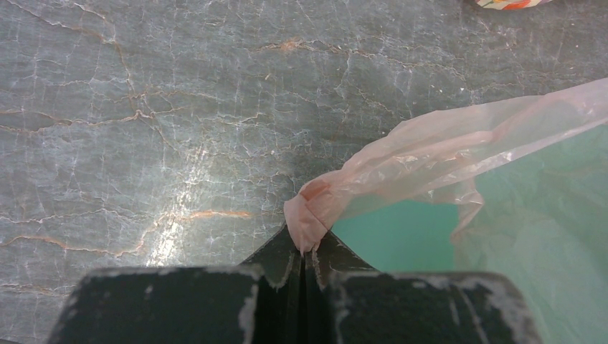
1. Quick one: pixel (17, 241) or pixel (512, 94), which is farther out from the camera? Tell me briefly.
I'd go with pixel (512, 94).
2. Please tell me the depth of pixel (133, 94) as seen from the camera. Report lengths in cm. Tell me briefly.
It's 27.4 centimetres away.
3. For this image, determine the depth of pixel (370, 86). Report lengths in cm. Tell me briefly.
Pixel (370, 86) sits about 31.7 centimetres away.
4. What's the spatial distance between pixel (130, 121) and pixel (293, 101) in cm? Tell me briefly.
Straight line: 14.9 centimetres.
